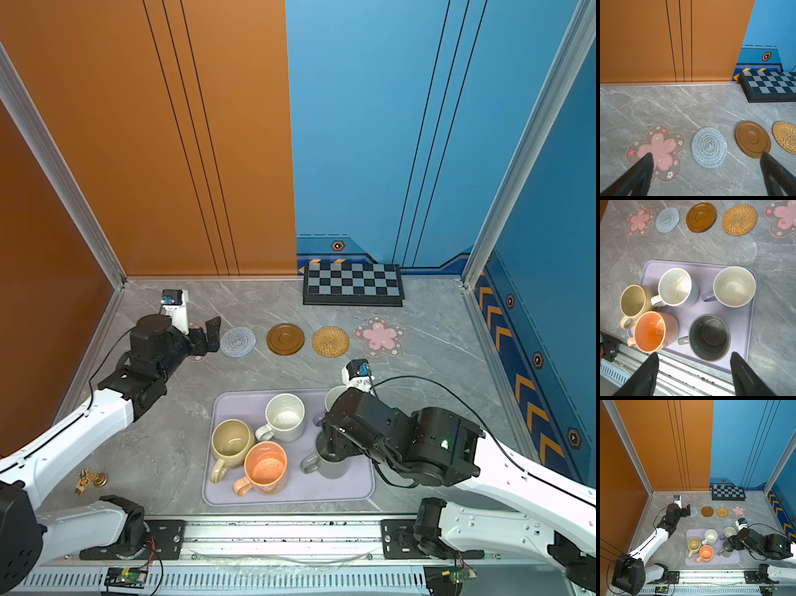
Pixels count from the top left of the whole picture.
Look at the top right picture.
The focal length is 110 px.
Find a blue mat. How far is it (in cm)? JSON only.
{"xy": [708, 147], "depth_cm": 31.4}
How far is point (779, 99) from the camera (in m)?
0.468
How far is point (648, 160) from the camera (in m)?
0.086
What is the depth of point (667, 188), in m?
0.252
